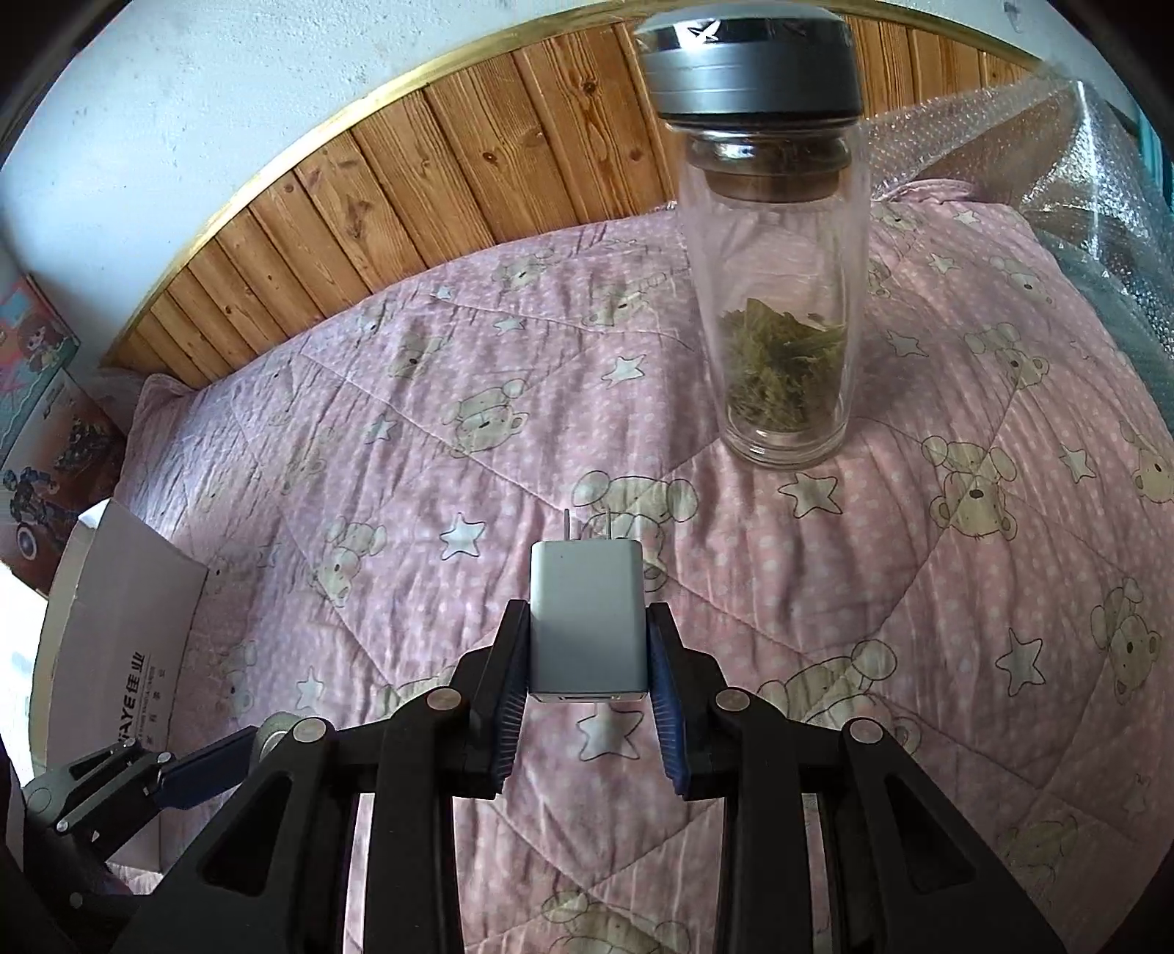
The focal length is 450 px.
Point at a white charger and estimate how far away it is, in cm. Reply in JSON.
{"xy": [588, 643], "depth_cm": 10.9}
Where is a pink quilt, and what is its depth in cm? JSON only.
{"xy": [963, 581], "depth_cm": 13.7}
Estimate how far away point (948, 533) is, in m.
0.150
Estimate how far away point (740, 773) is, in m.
0.061
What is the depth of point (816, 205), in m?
0.103
